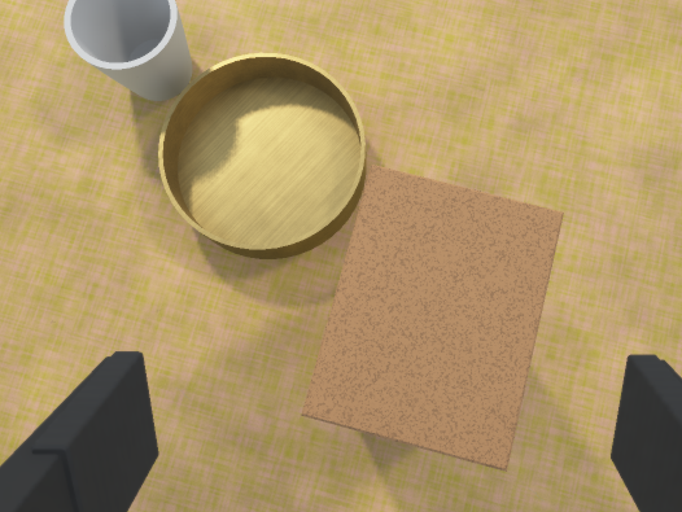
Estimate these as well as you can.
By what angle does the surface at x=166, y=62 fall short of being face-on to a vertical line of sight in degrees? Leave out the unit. 81
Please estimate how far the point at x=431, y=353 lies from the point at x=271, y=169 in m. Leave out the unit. 0.24
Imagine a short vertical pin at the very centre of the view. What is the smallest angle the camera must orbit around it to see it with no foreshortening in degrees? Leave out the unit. 78
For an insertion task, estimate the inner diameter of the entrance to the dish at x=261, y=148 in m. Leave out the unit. 0.12
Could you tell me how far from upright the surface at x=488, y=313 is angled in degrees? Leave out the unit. 90
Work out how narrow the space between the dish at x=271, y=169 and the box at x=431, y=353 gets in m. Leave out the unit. 0.03
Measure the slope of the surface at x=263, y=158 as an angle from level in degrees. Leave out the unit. 0
